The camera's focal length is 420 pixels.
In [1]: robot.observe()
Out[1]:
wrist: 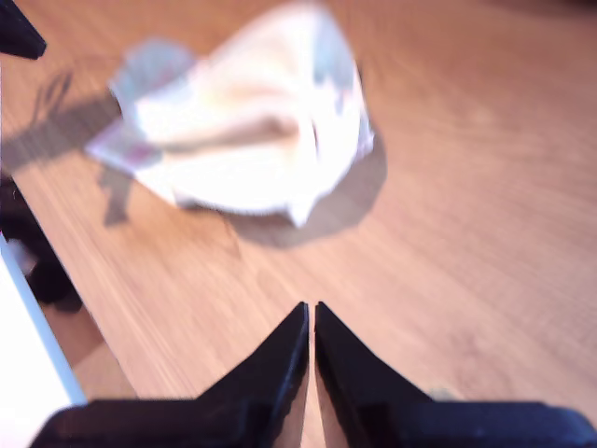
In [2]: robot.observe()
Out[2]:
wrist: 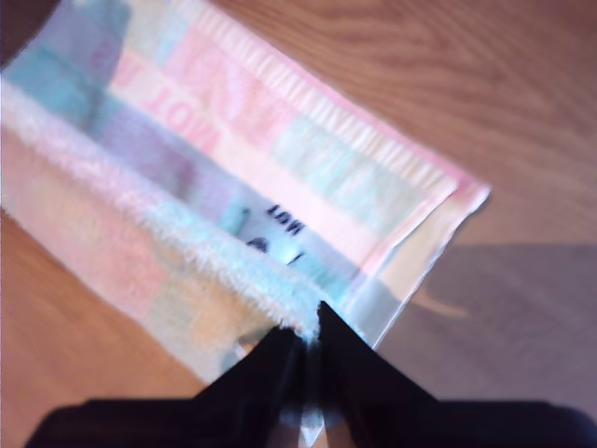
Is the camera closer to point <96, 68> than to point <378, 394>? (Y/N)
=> N
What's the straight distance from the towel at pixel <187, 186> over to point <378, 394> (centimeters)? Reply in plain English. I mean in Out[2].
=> The actual distance between the towel at pixel <187, 186> and point <378, 394> is close to 15.6 cm.
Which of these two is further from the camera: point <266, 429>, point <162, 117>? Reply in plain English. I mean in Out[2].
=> Out of point <266, 429> and point <162, 117>, the one further from the camera is point <162, 117>.
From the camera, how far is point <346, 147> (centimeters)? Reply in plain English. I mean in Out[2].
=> The image puts point <346, 147> at a depth of 20.6 cm.
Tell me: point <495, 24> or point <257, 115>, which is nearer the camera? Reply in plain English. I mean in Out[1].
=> Out of point <495, 24> and point <257, 115>, closest to the camera is point <257, 115>.
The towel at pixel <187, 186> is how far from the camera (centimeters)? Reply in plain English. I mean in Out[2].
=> In camera coordinates, the towel at pixel <187, 186> has a depth of 20.9 cm.
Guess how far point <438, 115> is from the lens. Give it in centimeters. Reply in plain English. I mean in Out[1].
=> The distance from the camera to point <438, 115> comes out to 30.7 cm.
